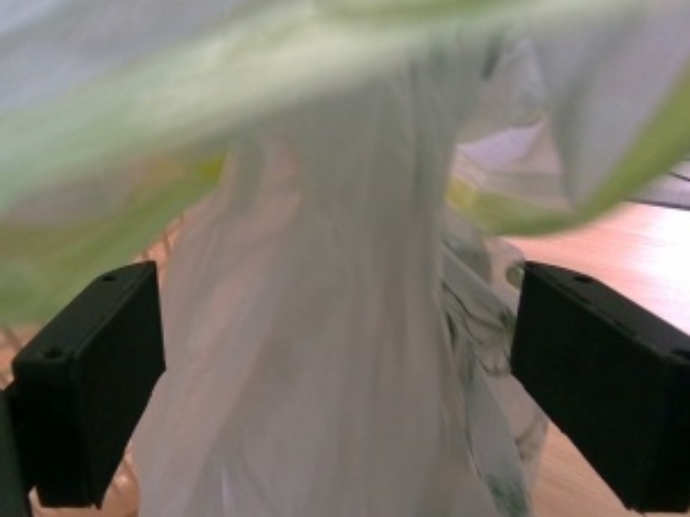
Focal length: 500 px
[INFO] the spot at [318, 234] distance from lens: 10.8cm
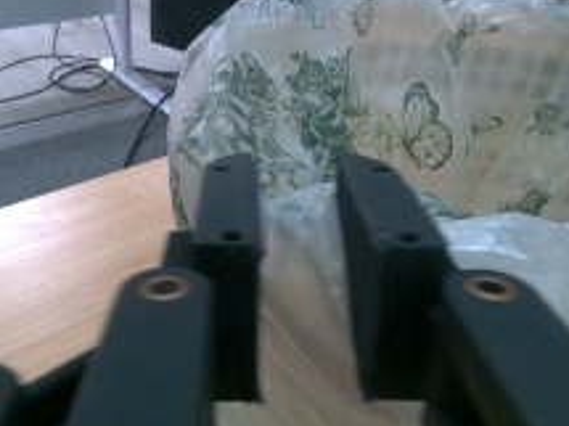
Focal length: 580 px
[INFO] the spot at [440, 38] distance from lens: 27.1cm
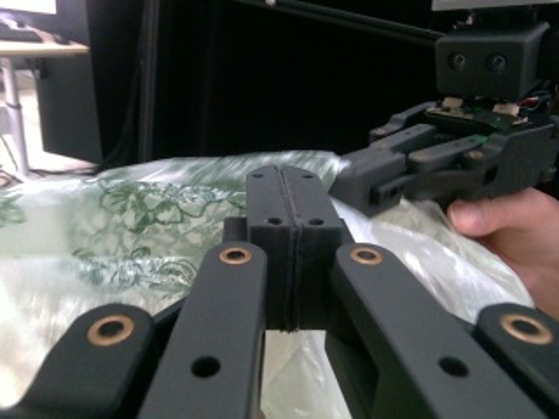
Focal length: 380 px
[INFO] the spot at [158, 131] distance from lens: 163.8cm
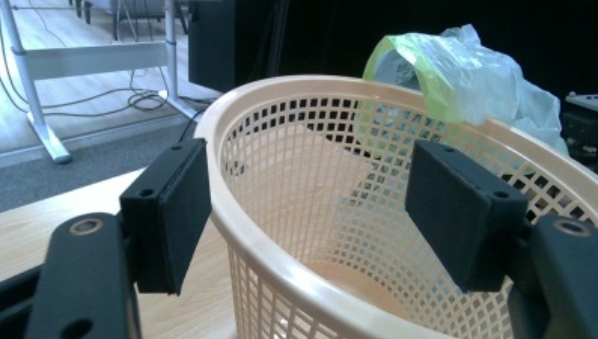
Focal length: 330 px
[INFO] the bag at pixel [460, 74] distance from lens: 27.2cm
